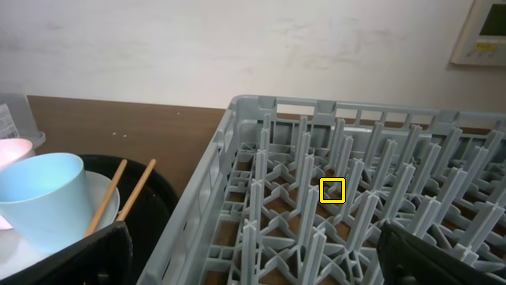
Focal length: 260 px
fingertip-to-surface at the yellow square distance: 11.5 inches
